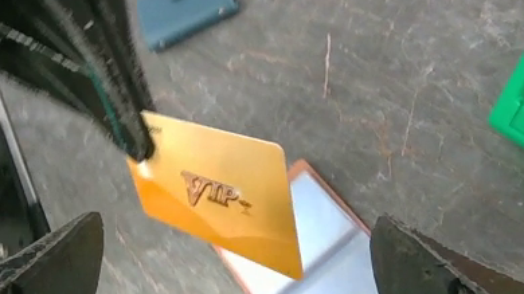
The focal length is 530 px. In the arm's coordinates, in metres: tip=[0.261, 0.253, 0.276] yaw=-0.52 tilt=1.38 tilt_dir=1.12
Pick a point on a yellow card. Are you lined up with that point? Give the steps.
Yellow card: at (212, 183)
Going straight down, the gripper lands at: (275, 260)
Gap right in the image ≈ -0.017 m
Gap up in the image ≈ 0.026 m
Image right, in the arm's axes = (cos(yaw), sin(yaw)) = (cos(-0.52), sin(-0.52)) = (0.868, -0.497)
Image up, in the arm's axes = (-sin(yaw), cos(yaw)) = (0.497, 0.868)
Move = gap right · image right + gap up · image up = -0.017 · (0.868, -0.497) + 0.026 · (0.497, 0.868) = (-0.002, 0.031) m
Goal = tip + move = (0.261, 0.253) + (-0.002, 0.031) = (0.259, 0.284) m
Distance to move = √((-0.002)² + 0.031²) = 0.031 m
Lined up (within 0.02 m)? 0.031 ≥ 0.02, so no
